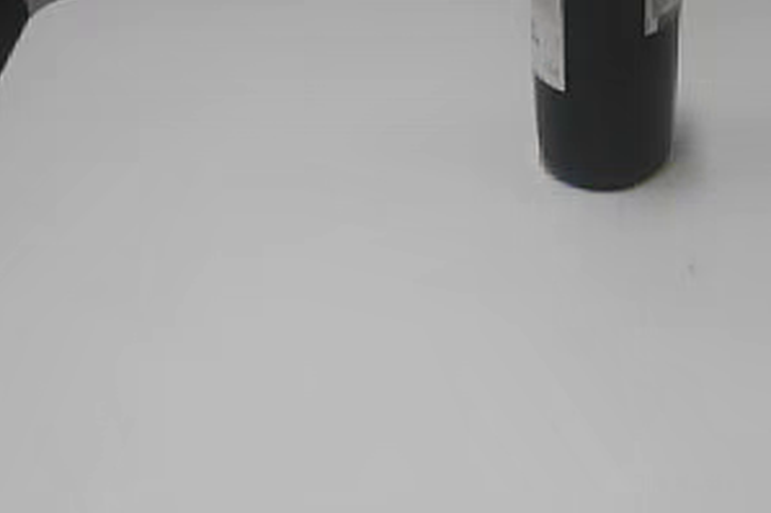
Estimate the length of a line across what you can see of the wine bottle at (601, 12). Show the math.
Real size ~ 5.5 cm
Endpoints: (532, 12), (679, 12)
Size in the image = 679 - 532 = 147 px
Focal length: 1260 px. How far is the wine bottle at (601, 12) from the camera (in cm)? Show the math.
Distance = focal length * real size / size in the image = 1260 * 5.5 / 147 = 47.1 cm
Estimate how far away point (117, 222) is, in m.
0.516
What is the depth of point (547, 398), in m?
0.438
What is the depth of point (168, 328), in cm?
47.1
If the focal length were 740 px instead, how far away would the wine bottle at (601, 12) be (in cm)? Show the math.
Distance = focal length * real size / size in the image = 740 * 5.5 / 147 = 27.7 cm
